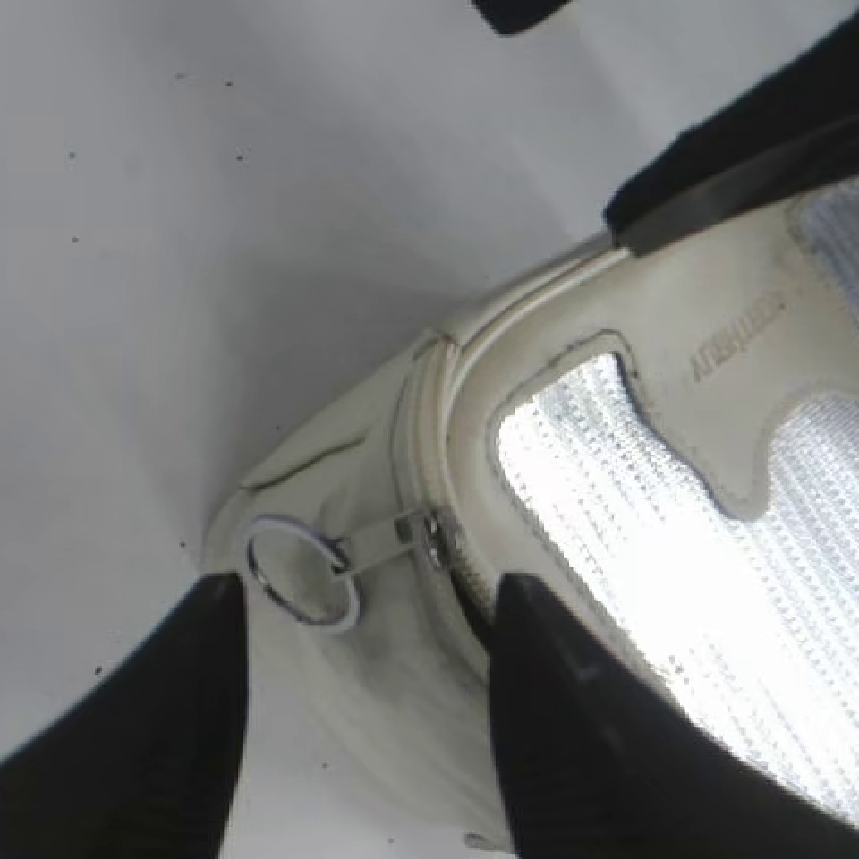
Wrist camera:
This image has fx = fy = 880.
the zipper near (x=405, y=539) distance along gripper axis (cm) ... 4.1
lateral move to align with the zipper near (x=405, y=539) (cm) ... right by 0.7
